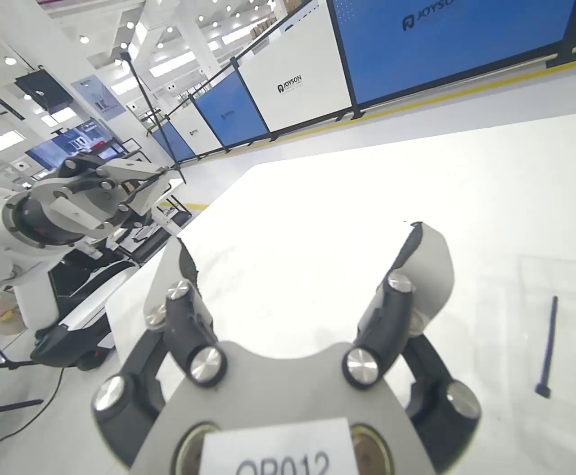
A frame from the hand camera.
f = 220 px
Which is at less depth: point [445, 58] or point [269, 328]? Point [269, 328]
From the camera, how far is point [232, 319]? 0.9 ft
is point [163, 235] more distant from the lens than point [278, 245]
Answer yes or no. Yes
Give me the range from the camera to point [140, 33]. 14.8 ft
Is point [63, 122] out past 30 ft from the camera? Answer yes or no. No
